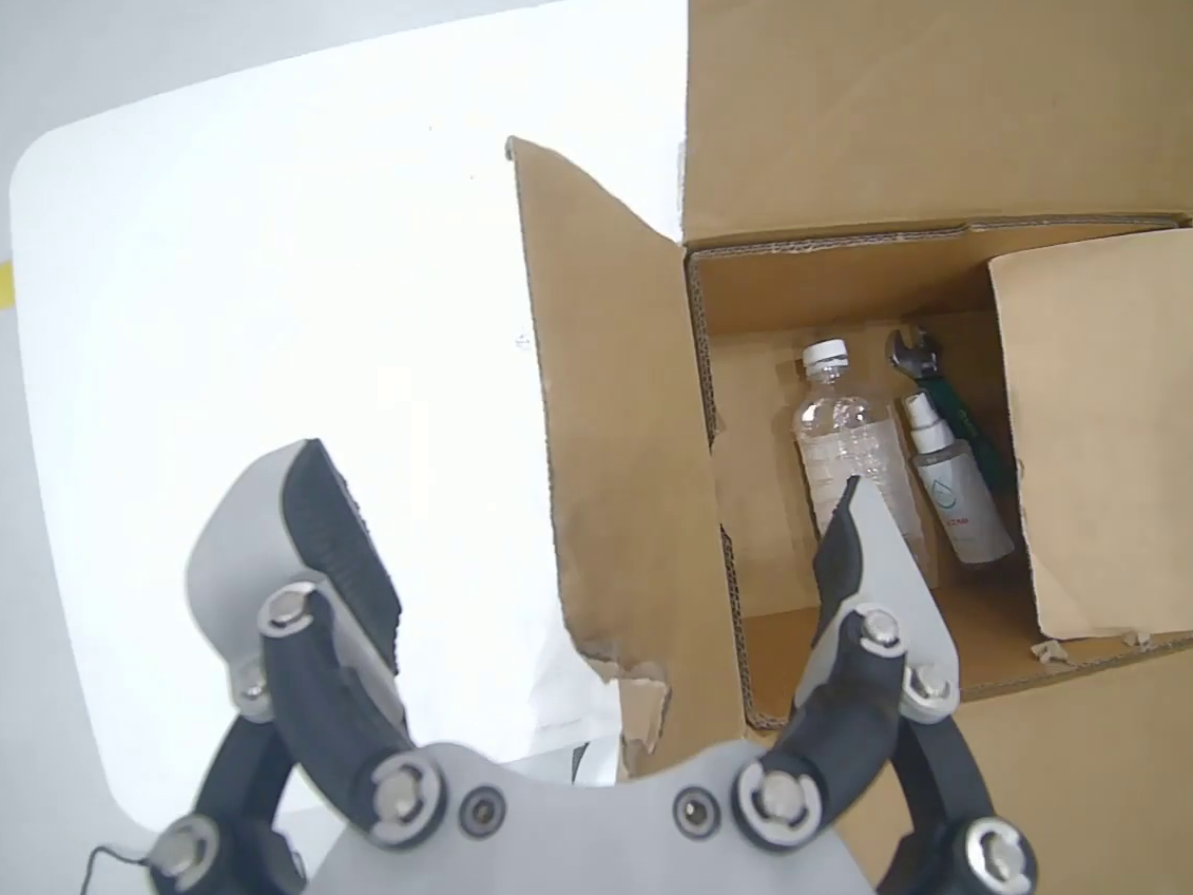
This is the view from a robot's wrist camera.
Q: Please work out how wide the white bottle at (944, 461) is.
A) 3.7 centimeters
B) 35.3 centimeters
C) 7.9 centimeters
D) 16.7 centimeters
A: A
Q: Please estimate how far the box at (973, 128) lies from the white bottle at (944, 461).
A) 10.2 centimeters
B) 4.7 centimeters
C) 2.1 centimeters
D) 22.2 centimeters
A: D
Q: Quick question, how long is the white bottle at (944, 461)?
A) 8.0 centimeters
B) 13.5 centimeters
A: B
